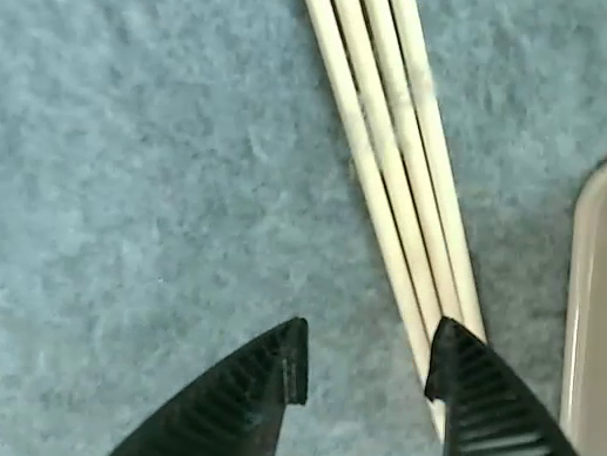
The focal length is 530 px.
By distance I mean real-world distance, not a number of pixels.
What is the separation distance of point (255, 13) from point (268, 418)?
10.1 cm

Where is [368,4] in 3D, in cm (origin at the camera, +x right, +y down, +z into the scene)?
(1.7, -5.8, 13.7)

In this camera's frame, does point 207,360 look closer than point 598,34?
No

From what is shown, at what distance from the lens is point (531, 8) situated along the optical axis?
0.456 feet

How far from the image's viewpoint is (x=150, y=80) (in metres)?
0.15

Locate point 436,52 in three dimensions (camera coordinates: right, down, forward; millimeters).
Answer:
(36, -48, 143)

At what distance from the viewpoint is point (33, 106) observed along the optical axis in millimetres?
150

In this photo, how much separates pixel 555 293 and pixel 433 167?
0.195 feet

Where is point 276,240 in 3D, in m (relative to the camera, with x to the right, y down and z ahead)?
(-0.008, 0.004, 0.160)

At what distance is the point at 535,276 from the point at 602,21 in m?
0.07

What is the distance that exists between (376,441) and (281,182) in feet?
0.32

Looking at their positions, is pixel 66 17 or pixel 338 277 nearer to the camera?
pixel 66 17

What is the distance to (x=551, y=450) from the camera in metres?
0.08

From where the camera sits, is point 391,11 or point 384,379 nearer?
point 391,11

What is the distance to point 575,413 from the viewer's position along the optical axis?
17.1 cm

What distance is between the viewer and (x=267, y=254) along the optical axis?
0.16 metres

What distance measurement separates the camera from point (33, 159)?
6.08 inches

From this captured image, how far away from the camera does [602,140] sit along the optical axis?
5.85 inches

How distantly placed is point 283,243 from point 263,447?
0.238 ft

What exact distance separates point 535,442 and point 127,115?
127mm

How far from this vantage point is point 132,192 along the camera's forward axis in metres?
0.16
